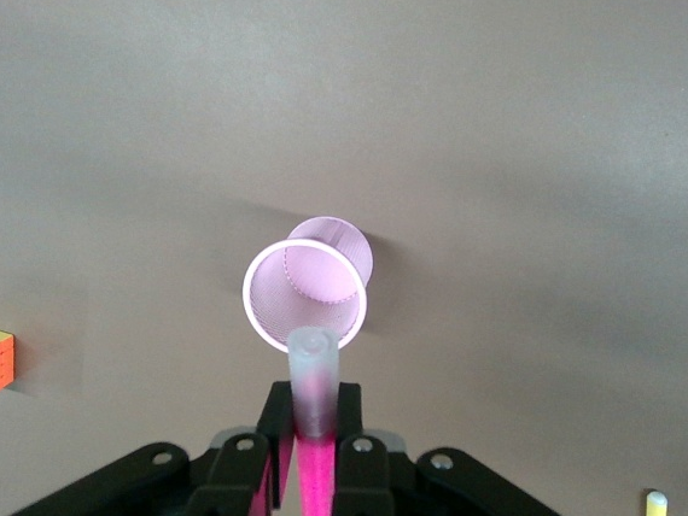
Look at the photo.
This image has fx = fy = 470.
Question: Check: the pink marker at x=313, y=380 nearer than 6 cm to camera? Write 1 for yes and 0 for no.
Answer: 0

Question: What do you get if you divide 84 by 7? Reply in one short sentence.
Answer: 84 divided by 7 is 12.

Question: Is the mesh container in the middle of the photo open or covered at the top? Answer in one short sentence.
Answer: It is open at the top.

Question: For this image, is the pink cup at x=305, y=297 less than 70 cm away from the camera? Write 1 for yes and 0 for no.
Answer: 1

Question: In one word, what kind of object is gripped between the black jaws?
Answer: Marker

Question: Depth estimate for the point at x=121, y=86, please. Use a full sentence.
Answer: The picture puts the point at x=121, y=86 at a depth of 40.6 cm.

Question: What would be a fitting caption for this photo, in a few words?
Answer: Robot gripper reaching over a mesh cup

